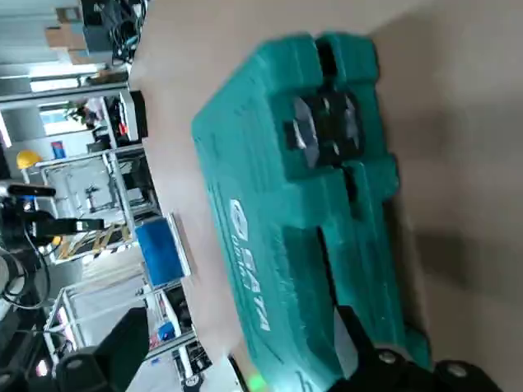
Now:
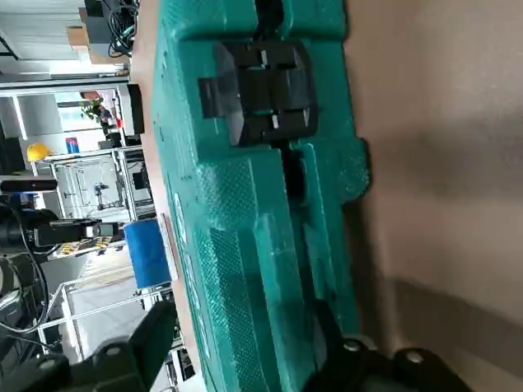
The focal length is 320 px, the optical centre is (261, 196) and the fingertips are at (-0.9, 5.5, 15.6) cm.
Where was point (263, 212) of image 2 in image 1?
[334, 214]
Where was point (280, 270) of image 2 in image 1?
[346, 254]
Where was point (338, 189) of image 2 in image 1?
[379, 192]
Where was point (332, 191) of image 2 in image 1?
[375, 195]
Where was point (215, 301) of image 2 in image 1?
[285, 282]
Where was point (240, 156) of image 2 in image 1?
[316, 176]
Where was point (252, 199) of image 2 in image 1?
[326, 206]
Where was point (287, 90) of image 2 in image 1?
[343, 126]
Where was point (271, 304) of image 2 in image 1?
[339, 280]
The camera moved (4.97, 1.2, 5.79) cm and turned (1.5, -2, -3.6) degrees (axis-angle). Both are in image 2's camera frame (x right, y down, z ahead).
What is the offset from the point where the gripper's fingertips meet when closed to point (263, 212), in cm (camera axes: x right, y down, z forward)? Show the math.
Same point in image 1: (334, 214)
Lens distortion: small
With the camera's turn undone = (334, 214) rotated by (-1.5, 2, 3.6) degrees = (344, 228)
Disparity in x = 344 - 263 = 81 px
Pixels from centre = 344 - 261 = 83 px
Depth = (focal length · move right - pixels from centre · move ahead) / disparity = (320 · 4.97 - 83 · 5.79) / 81 = (1590.4 - 480.57) / 81 = 1109.83 / 81 = 13.7 cm
Right of the camera = (x - centre x) · depth / focal length = (263 - 261) · 13.7 / 320 = 0.1 cm
Down from the camera = (y - centre y) · depth / focal length = (212 - 196) · 13.7 / 320 = 0.7 cm
Offset = (right, down, depth) - fingertips = (0.1, 0.7, 13.7) - (-0.9, 5.5, 15.6) = (1.0, -4.8, -1.9) cm
Between the fingers? no
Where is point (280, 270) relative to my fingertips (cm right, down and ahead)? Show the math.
Same point in image 1: (346, 254)
Lens distortion: small
With the camera's turn undone = (346, 254) rotated by (-1.5, 2, 3.6) degrees = (354, 269)
Disparity in x = 354 - 280 = 74 px
Pixels from centre = 354 - 261 = 93 px
Depth = (focal length · move right - pixels from centre · move ahead) / disparity = (320 · 4.97 - 93 · 5.79) / 74 = (1590.4 - 538.47) / 74 = 1051.93 / 74 = 14.2 cm
Right of the camera = (x - centre x) · depth / focal length = (280 - 261) · 14.2 / 320 = 0.8 cm
Down from the camera = (y - centre y) · depth / focal length = (270 - 196) · 14.2 / 320 = 3.3 cm
Offset = (right, down, depth) - fingertips = (0.8, 3.3, 14.2) - (-0.9, 5.5, 15.6) = (1.7, -2.2, -1.4) cm
Between the fingers? no
